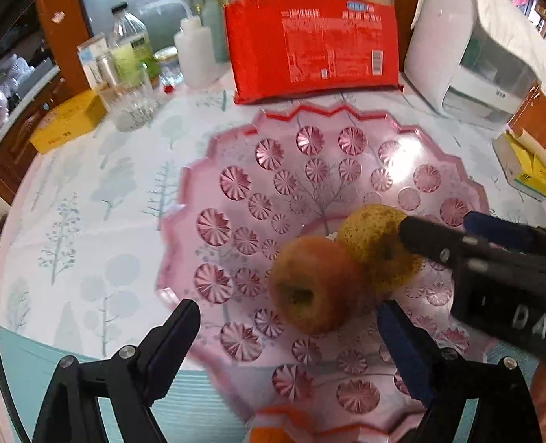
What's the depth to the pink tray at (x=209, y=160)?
0.182 m
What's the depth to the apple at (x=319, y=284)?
0.132 m
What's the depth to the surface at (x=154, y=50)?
0.330 m
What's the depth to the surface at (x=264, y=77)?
0.277 m
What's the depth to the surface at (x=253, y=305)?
0.163 m
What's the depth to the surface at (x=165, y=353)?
0.073 m
